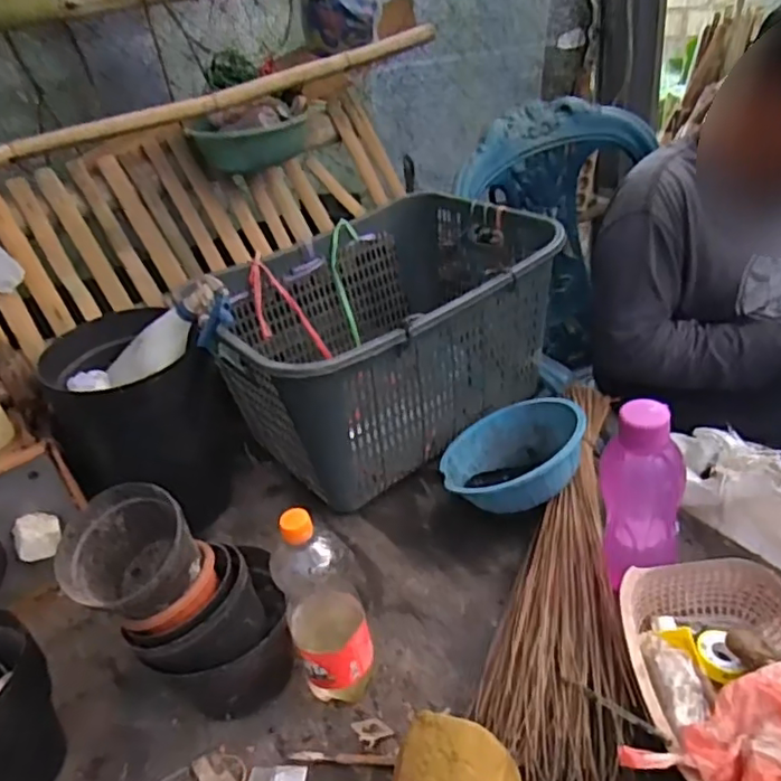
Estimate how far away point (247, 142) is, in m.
1.11
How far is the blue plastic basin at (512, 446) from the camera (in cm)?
100.0
